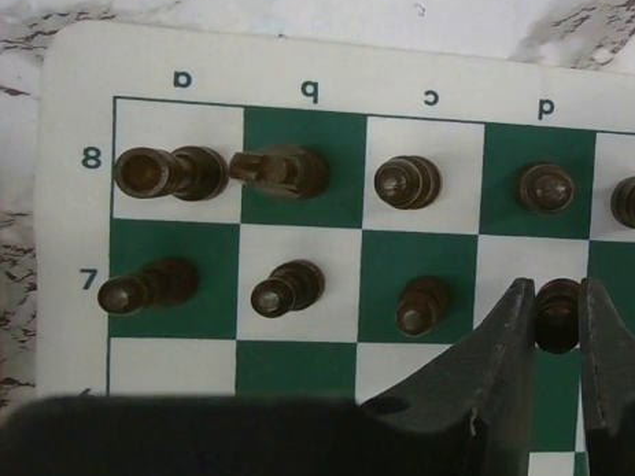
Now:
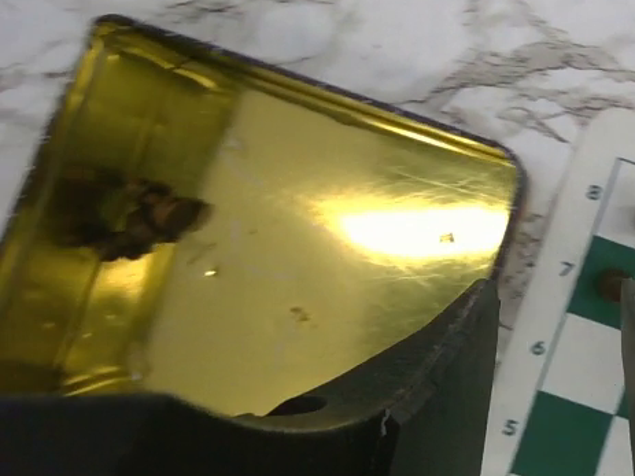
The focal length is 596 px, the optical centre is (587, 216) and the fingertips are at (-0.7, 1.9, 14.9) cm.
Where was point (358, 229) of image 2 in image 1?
out of view
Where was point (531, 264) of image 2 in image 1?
[33, 286]
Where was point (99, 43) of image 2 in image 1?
out of view
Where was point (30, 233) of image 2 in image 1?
out of view
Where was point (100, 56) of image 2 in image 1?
out of view
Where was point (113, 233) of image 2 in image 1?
out of view
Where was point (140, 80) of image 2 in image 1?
out of view
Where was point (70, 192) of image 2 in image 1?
out of view
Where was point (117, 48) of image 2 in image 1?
out of view
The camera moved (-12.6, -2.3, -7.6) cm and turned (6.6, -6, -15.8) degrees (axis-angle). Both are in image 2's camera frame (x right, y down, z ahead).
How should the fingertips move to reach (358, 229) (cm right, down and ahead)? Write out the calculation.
Match in image 1: out of view, so can't triangulate
Depth ≈ 26.4 cm
Right of the camera = (x − centre x) × depth ÷ focal length = (358 − 587) × 26.4 ÷ 596 = -10.1 cm
Down from the camera = (y − centre y) × depth ÷ focal length = (229 − 216) × 26.4 ÷ 596 = 0.6 cm
Offset = (right, down, depth) − fingertips = (-10.1, 0.6, 26.4) − (-0.7, 1.9, 14.9) = (-9.4, -1.3, 11.5) cm
Would closing now pinch that exact spot? no
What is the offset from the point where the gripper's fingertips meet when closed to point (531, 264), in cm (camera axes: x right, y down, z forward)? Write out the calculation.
Match in image 1: (33, 286)
Lens distortion: small
With the camera's turn undone = (33, 286) rotated by (-6.6, 6, 15.8) degrees = (129, 212)
Shift in x = 129 − 531 = -402 px
Pixels from centre = 129 − 587 = -458 px
Depth = (focal length × move right − pixels from centre × move ahead) ÷ shift = (596 × (-12.6) − (-458) × (-7.6)) ÷ (-402) = (-7509.6 − 3480.8) ÷ (-402) = -10990.4 ÷ (-402) = 27.3 cm
Right of the camera = (x − centre x) × depth ÷ focal length = (531 − 587) × 27.3 ÷ 596 = -2.6 cm
Down from the camera = (y − centre y) × depth ÷ focal length = (264 − 216) × 27.3 ÷ 596 = 2.2 cm
Offset = (right, down, depth) − fingertips = (-2.6, 2.2, 27.3) − (-0.7, 1.9, 14.9) = (-1.9, 0.3, 12.4) cm
Would closing now pinch that exact spot? no
